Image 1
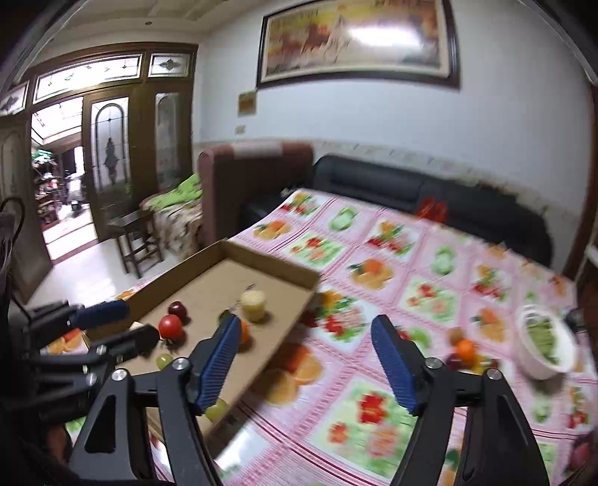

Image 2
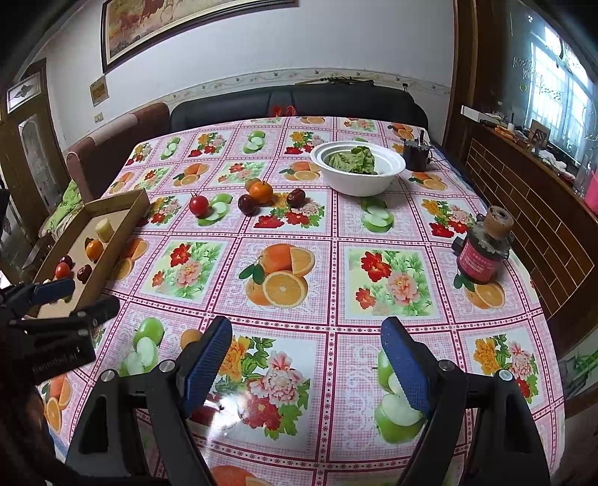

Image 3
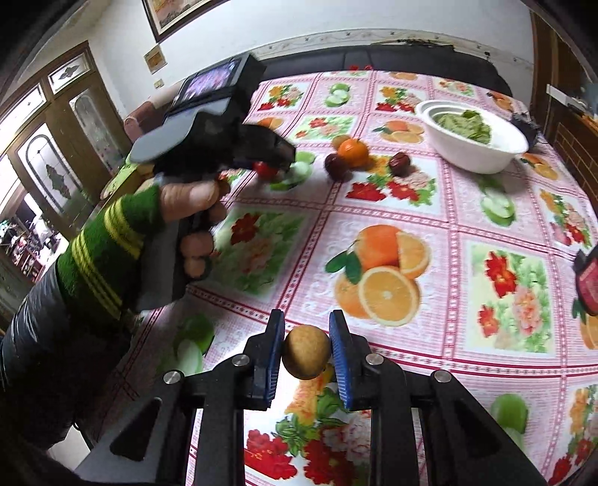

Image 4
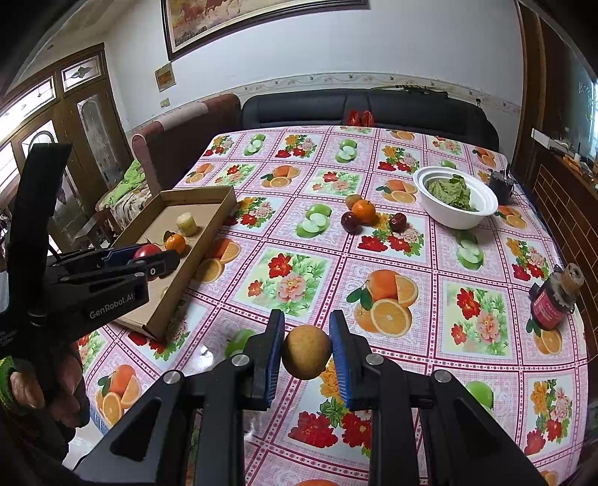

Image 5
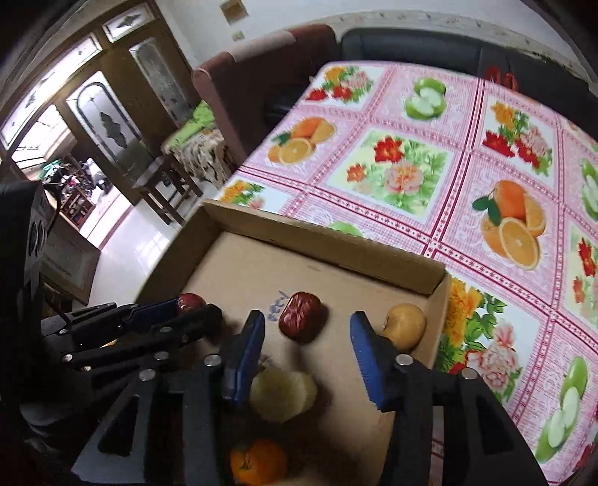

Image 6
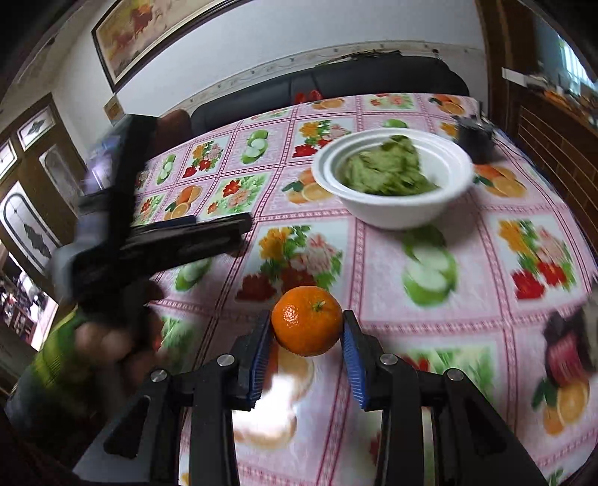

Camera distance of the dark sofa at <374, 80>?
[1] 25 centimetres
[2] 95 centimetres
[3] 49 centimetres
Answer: 2
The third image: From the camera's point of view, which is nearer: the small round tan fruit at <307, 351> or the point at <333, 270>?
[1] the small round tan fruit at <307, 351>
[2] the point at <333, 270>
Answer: 1
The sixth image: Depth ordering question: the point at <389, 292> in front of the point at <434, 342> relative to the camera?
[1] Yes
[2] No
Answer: 2
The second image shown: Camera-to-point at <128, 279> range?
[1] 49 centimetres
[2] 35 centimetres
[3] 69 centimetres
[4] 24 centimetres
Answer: 4
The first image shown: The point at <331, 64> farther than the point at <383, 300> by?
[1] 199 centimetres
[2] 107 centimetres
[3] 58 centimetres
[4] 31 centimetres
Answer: 2
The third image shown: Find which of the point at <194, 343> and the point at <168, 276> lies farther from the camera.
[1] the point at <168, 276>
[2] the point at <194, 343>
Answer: 2
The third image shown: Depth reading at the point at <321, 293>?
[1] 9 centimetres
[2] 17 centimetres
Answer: 2
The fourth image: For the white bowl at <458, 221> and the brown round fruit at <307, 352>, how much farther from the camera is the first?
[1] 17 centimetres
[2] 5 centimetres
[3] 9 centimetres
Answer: 1
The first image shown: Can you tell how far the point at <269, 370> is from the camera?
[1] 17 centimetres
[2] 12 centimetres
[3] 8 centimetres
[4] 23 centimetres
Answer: 4
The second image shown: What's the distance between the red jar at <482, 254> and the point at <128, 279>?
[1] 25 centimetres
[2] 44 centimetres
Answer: 2
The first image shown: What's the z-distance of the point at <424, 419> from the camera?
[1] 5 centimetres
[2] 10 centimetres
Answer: 1
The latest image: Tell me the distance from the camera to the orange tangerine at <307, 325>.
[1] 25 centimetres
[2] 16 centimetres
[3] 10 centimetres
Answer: 3
